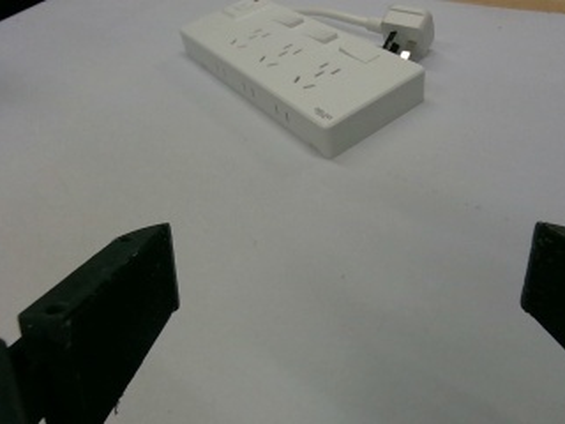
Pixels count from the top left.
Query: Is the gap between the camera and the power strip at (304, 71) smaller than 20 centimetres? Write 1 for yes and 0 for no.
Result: 0
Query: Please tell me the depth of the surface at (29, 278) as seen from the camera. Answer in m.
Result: 0.222 metres from the camera.
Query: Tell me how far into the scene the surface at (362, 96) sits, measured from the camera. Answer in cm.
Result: I'd estimate 23.2 centimetres.
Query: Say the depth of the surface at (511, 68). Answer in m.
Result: Roughly 0.264 metres.
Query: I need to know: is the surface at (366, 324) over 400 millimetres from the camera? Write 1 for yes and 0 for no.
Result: 0
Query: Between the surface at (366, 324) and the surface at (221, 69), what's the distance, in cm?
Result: Around 23.5 centimetres, point to point.
